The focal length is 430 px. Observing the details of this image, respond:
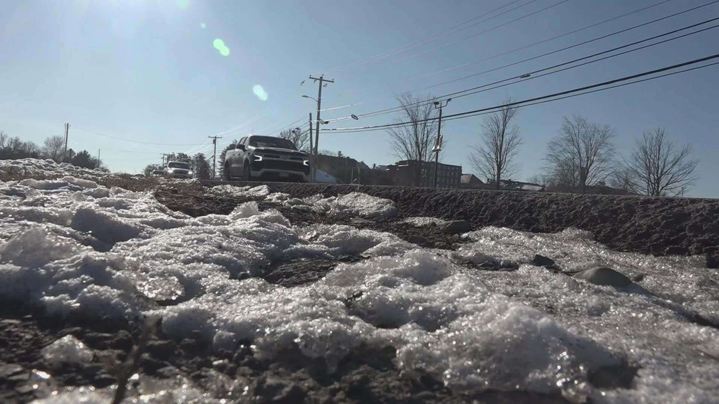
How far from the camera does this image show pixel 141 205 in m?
3.62

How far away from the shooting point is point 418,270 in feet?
6.77

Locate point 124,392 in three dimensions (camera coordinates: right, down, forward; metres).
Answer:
(-0.59, 0.48, 1.08)

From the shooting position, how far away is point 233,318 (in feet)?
4.97

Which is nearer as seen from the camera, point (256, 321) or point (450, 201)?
point (256, 321)

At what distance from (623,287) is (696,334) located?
531mm

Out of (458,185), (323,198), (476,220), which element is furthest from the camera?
(458,185)

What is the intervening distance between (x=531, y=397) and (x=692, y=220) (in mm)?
2195

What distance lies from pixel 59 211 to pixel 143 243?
808 mm

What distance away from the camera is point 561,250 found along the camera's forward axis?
2.78 m

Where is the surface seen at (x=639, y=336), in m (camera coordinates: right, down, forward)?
(0.97, 0.47, 1.48)

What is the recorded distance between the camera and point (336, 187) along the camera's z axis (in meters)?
6.12

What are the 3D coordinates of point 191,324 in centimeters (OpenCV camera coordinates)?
(-58, 43, 150)

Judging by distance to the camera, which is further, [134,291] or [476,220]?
[476,220]

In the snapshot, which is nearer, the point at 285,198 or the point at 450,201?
the point at 450,201

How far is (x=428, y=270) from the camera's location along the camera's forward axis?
2.07m

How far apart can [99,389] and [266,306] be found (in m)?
0.62

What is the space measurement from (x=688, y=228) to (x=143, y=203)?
4107 mm

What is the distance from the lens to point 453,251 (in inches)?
112

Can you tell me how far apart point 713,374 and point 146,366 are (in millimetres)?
1617

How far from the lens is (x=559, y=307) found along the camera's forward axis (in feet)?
5.88

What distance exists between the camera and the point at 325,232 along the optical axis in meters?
3.29

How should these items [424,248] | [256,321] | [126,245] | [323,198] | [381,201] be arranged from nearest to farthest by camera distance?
[256,321], [126,245], [424,248], [381,201], [323,198]
